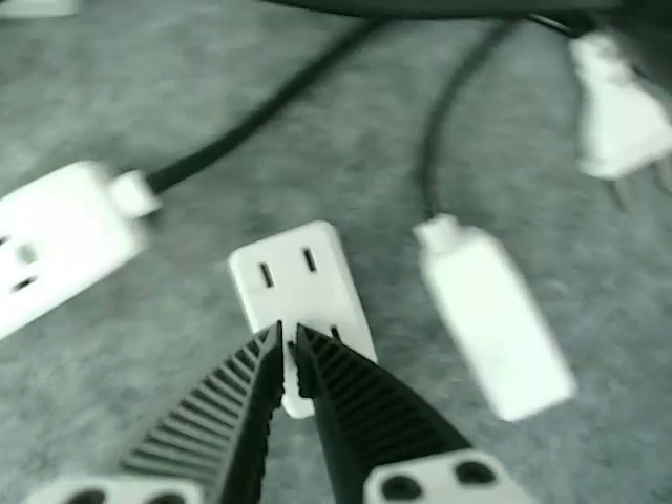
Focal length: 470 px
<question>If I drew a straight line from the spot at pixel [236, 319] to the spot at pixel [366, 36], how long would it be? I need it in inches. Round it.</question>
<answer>approximately 4 inches</answer>
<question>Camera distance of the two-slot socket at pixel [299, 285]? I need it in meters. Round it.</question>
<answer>approximately 0.13 meters</answer>
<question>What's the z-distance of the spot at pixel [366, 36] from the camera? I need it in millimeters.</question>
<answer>approximately 138 millimeters</answer>
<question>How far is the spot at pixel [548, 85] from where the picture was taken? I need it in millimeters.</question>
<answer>approximately 144 millimeters</answer>
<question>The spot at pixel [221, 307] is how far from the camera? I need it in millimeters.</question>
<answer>approximately 146 millimeters</answer>
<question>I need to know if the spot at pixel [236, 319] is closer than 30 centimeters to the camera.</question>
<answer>yes</answer>
